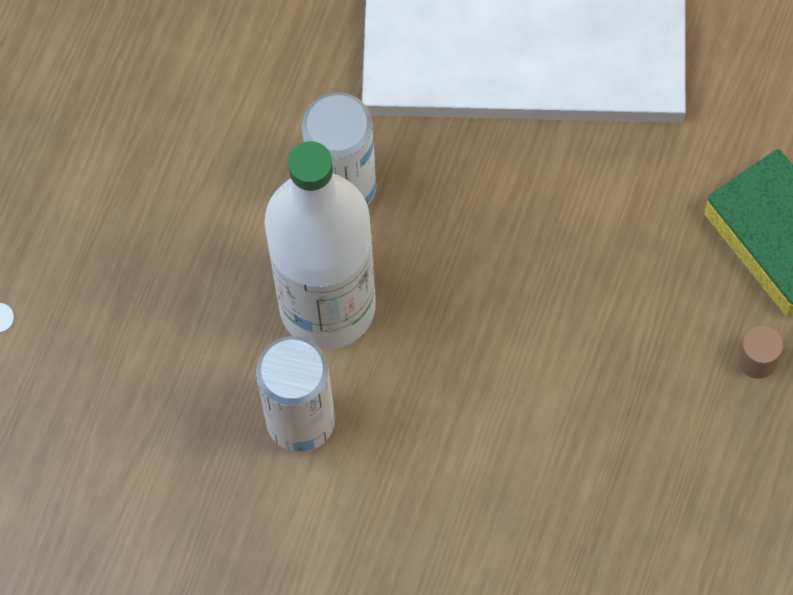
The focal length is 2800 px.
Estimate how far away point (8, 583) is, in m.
2.126
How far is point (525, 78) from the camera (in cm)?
223.1
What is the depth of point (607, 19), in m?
2.247
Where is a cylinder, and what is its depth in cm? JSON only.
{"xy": [760, 351], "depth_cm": 213.4}
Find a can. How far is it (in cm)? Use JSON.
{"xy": [344, 138], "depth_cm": 209.6}
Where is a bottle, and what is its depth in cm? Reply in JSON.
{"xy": [320, 251], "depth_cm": 199.3}
